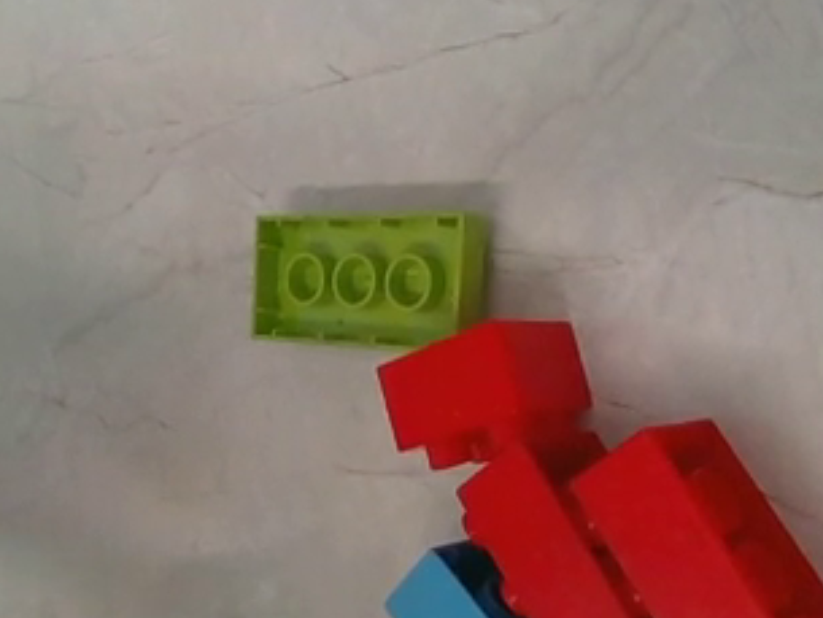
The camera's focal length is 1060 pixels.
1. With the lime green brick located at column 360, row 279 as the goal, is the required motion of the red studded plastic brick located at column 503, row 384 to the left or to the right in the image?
left
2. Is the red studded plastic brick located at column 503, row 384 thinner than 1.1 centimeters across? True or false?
false
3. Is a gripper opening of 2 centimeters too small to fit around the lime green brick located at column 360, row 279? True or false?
true
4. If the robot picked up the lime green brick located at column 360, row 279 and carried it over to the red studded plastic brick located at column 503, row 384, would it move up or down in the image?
down
